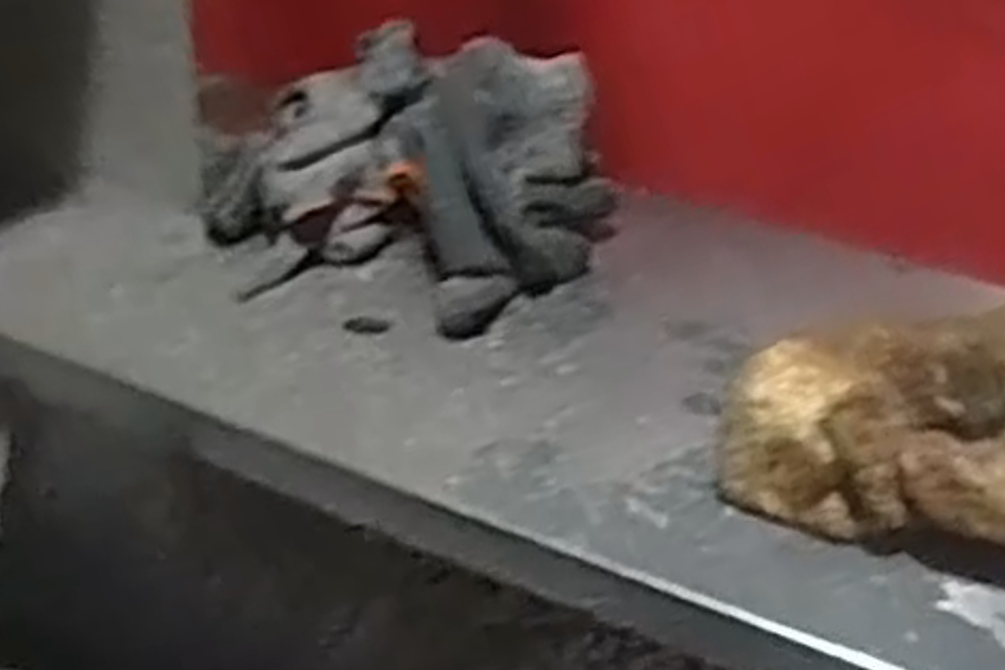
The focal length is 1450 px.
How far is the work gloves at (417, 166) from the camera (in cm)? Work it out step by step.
Edges: (200, 192), (618, 195)
Real span ≈ 22.5 cm
Apparent span = √((618 - 200)² + (195 - 192)²) = 418 px
Distance = focal length × real span / apparent span = 1450 × 22.5 / 418 = 78.1 cm
